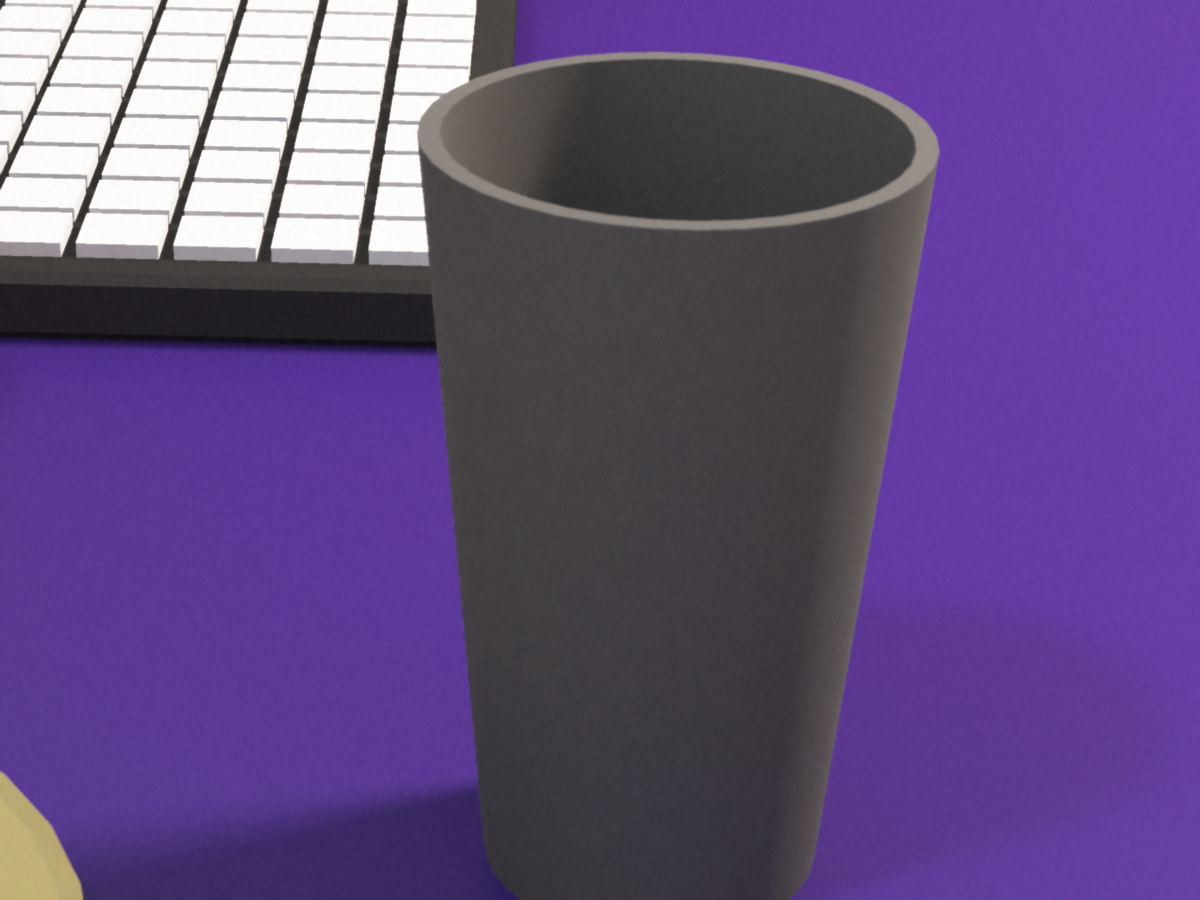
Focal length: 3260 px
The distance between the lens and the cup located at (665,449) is 41.3 cm.
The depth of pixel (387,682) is 51.6 cm.
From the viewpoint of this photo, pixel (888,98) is 44.4 cm away.
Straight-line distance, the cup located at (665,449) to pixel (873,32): 43.0 cm.
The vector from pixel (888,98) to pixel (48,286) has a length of 23.6 cm.
